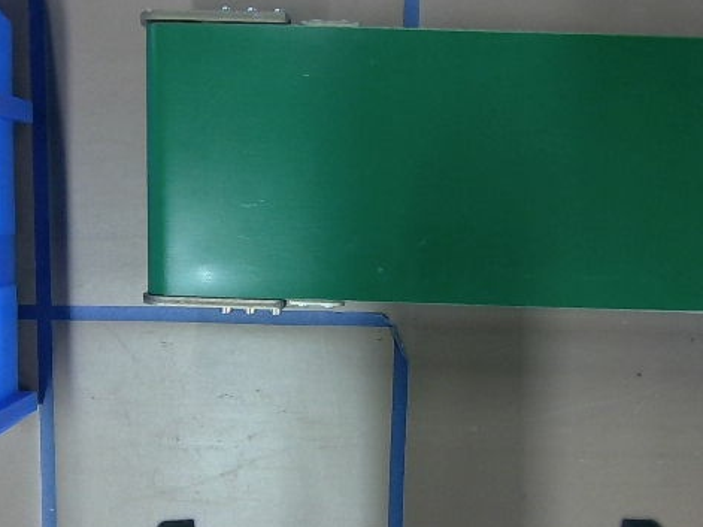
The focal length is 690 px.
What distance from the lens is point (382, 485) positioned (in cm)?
47.2

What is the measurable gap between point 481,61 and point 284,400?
0.822 feet

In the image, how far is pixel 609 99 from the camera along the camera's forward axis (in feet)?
1.252

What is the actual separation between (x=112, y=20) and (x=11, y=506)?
1.103 ft

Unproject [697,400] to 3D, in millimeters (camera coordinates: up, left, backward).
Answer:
(-93, -235, -464)

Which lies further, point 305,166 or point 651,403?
point 651,403

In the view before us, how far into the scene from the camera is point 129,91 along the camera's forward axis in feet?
1.488

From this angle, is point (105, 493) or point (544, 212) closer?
point (544, 212)

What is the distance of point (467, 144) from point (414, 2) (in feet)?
0.391

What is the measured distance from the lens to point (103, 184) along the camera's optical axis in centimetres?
45.9

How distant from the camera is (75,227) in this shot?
1.514 ft

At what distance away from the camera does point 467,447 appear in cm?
46.9

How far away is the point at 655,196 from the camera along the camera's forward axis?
0.385 meters

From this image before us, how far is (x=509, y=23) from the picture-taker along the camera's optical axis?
446mm

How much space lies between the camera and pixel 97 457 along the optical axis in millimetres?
474

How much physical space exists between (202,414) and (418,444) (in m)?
0.149

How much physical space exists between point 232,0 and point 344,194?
159 millimetres

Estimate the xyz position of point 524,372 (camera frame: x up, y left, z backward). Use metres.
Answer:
(-0.074, -0.117, -0.464)

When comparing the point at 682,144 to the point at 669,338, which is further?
the point at 669,338

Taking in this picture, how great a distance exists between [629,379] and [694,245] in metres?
0.117

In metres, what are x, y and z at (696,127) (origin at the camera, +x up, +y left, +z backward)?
(0.075, -0.191, -0.382)
